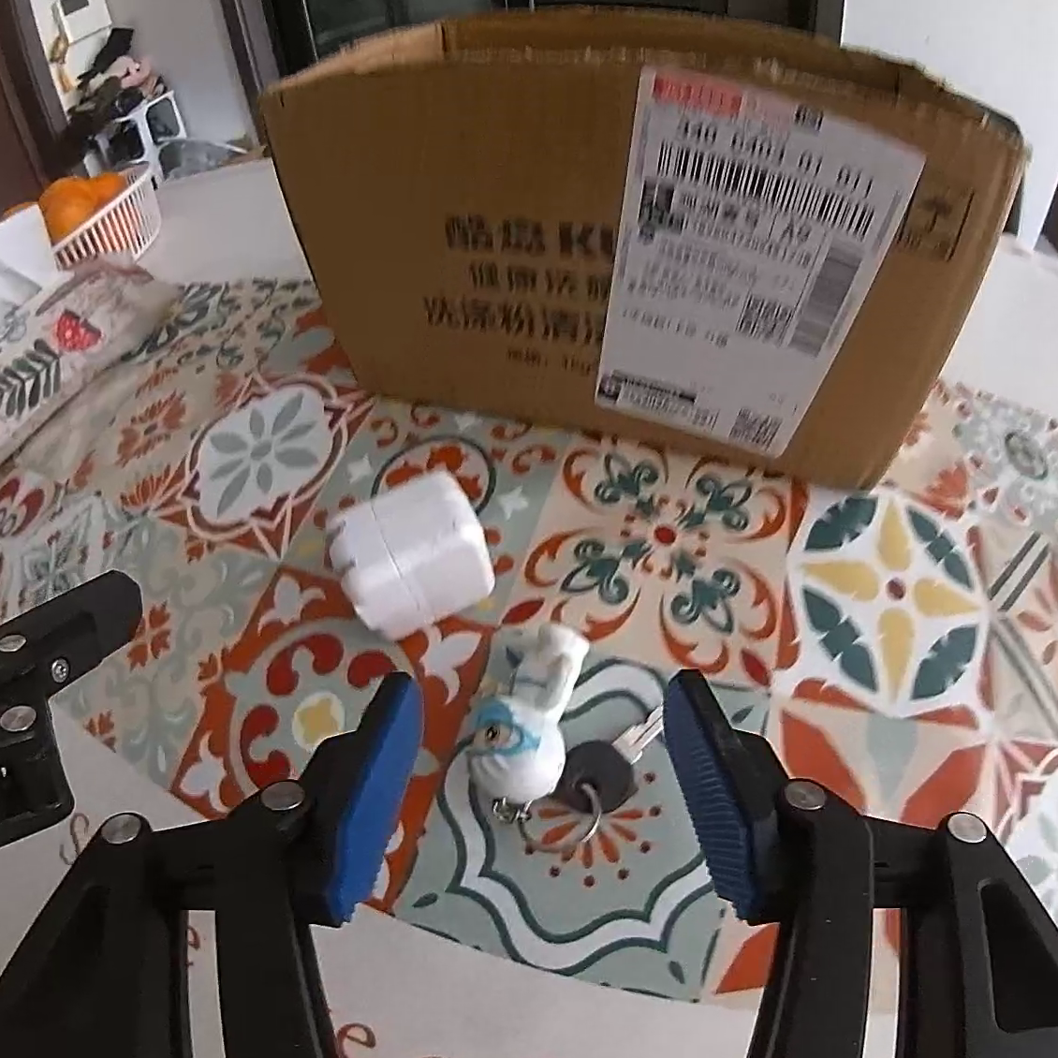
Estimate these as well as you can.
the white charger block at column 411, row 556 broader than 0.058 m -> No.
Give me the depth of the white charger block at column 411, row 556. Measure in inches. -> 6.2 in from the camera.
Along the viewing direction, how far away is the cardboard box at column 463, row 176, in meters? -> About 0.147 m from the camera.
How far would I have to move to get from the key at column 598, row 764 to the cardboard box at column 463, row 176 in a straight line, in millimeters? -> Looks like 179 mm.
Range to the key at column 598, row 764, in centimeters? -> Approximately 16.0 cm.
